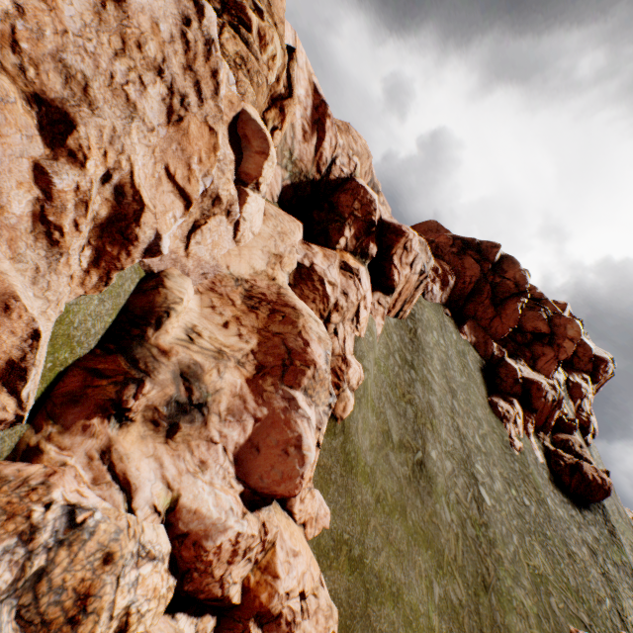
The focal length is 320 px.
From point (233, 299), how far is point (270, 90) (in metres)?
10.2

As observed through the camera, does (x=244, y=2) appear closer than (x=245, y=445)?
No

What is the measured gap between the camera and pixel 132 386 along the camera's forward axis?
21.7 ft

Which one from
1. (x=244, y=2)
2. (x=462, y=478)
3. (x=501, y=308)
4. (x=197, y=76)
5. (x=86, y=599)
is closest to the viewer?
(x=86, y=599)

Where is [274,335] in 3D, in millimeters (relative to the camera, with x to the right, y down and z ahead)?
(-1365, 627, 10281)

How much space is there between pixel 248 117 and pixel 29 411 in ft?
34.4

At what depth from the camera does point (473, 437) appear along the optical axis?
91.2 ft

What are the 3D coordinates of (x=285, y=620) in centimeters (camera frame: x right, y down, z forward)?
(-88, 857, 891)

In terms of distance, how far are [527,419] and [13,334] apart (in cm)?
4672

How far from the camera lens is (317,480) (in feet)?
42.9

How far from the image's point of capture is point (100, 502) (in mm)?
5754

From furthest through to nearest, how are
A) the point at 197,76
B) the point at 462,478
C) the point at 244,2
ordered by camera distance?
the point at 462,478 → the point at 244,2 → the point at 197,76

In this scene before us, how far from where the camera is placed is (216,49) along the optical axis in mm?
6668

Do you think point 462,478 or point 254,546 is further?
point 462,478

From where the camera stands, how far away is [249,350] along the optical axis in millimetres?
9641

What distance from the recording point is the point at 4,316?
4.96 metres

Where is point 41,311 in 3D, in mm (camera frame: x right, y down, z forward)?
(-4902, -97, 5633)

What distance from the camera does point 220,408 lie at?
27.7 ft

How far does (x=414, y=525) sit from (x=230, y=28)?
23792 mm

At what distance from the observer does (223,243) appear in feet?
36.6

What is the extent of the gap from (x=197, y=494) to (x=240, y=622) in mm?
4245

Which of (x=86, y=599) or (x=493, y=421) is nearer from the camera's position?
(x=86, y=599)

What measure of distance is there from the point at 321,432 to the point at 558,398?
44109mm
